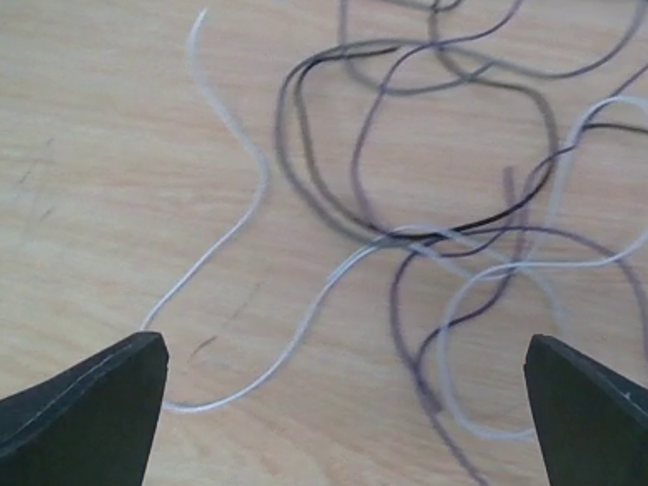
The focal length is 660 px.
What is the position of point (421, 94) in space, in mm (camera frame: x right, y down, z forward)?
(55, -87, 382)

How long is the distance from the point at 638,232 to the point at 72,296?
0.285 m

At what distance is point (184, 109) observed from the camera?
0.383 m

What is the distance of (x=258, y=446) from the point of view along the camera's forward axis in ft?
0.907

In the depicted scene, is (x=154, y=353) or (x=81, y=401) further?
(x=154, y=353)

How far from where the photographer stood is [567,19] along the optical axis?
1.350 ft

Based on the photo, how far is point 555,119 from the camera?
36.7 centimetres

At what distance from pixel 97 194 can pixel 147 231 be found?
0.127ft

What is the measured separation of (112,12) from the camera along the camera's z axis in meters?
0.432

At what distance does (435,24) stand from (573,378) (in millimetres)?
339

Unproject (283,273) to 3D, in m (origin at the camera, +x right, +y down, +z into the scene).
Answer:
(-0.022, 0.015, 0.322)

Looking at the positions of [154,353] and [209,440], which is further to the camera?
[209,440]

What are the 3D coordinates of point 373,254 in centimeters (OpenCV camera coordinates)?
(2.3, 0.6, 32.5)

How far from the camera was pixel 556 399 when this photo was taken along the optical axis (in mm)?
125

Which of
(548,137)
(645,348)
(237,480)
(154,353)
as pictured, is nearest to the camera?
(154,353)

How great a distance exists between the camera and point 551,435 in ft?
0.422

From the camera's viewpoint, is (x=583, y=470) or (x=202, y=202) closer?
(x=583, y=470)

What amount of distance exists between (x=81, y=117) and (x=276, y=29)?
13.1cm

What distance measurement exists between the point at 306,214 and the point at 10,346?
15.4 centimetres

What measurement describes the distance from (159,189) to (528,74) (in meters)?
0.225

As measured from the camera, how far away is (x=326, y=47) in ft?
1.332

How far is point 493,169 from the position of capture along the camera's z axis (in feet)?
1.149

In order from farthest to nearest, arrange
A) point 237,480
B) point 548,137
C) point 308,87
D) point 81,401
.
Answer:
point 308,87 → point 548,137 → point 237,480 → point 81,401
